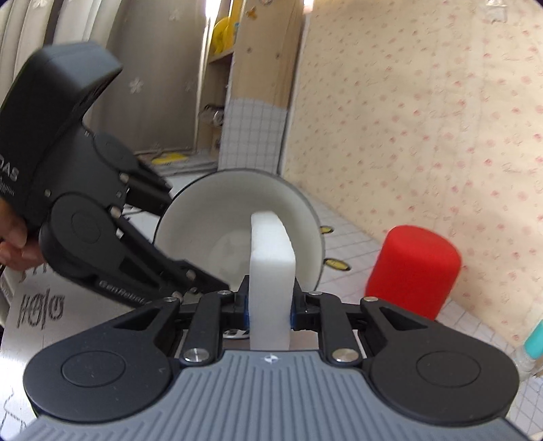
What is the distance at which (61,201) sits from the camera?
90 millimetres

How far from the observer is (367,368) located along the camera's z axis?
0.052 m

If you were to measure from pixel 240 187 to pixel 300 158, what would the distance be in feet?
1.080

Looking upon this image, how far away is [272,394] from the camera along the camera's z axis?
0.144 feet

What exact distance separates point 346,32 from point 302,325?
43.3 centimetres

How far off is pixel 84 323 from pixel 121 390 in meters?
0.157

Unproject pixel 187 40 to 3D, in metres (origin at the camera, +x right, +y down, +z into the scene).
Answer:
(-0.206, -0.438, 0.470)

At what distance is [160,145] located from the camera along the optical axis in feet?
1.912

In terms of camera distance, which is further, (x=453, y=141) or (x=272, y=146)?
(x=272, y=146)

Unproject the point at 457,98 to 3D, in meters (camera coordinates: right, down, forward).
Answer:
(0.205, -0.137, 0.202)

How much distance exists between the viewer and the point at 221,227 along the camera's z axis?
186 mm

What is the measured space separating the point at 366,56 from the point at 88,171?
37.1 centimetres

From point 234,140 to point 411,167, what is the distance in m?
0.326

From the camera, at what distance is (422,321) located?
0.222ft

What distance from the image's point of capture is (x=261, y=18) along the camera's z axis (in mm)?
370

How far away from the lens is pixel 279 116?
0.492 meters

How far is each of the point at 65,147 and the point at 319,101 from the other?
39.8 cm

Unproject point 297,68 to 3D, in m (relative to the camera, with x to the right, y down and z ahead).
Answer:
(0.050, -0.316, 0.452)

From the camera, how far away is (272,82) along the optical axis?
44.9 cm

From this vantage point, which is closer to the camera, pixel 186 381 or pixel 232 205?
pixel 186 381

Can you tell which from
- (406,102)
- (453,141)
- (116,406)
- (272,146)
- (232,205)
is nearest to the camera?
(116,406)

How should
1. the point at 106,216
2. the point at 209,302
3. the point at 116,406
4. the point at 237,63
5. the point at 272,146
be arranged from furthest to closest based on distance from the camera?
the point at 272,146
the point at 237,63
the point at 106,216
the point at 209,302
the point at 116,406
